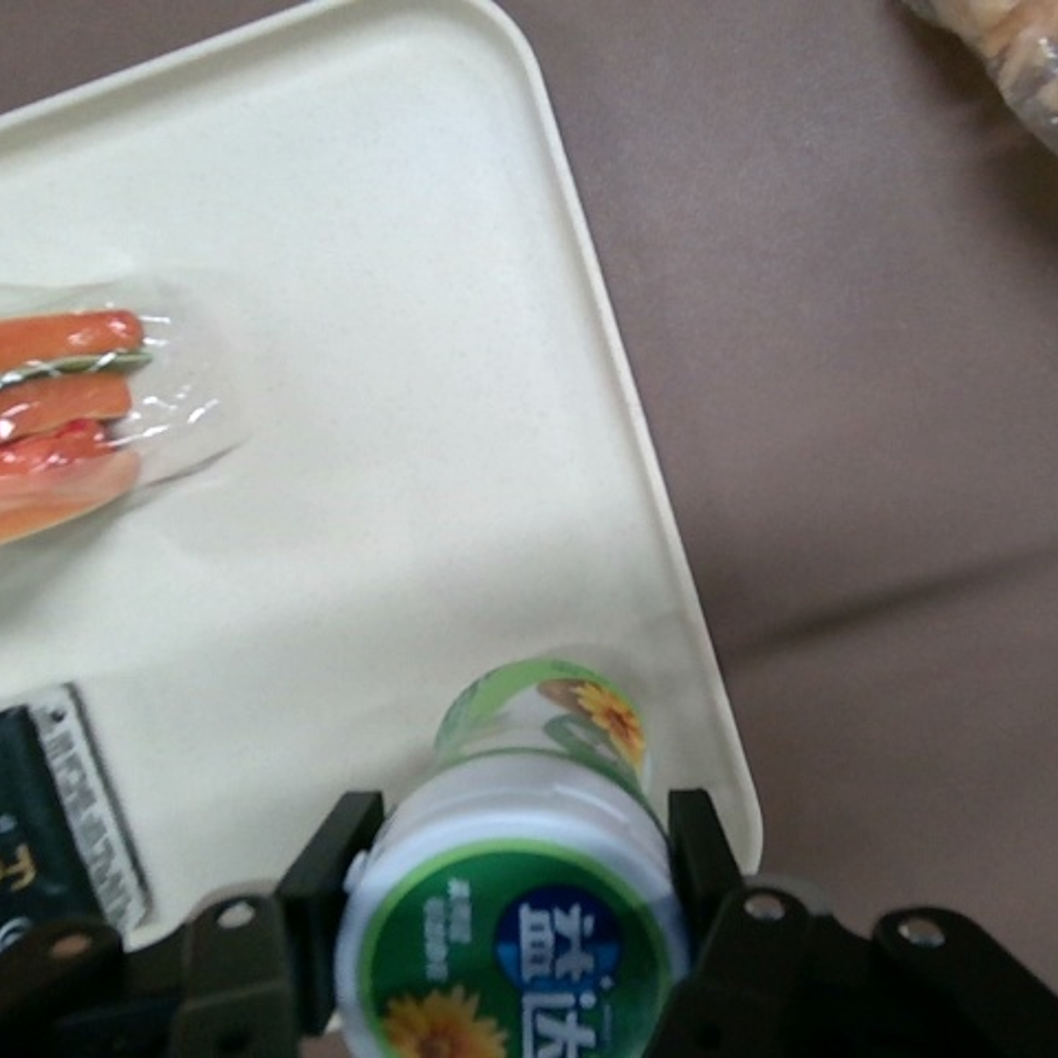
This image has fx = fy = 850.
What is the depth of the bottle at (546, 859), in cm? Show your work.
Physical span ≈ 4.7 cm
Edge pixels: (355, 859), (668, 859)
Span in pixels = 668 − 355 = 313 px
Depth = focal length × physical span ÷ span in pixels = 850 × 4.7 ÷ 313 = 12.8 cm
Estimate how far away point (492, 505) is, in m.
0.23
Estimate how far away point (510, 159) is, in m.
0.22
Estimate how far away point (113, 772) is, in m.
0.25
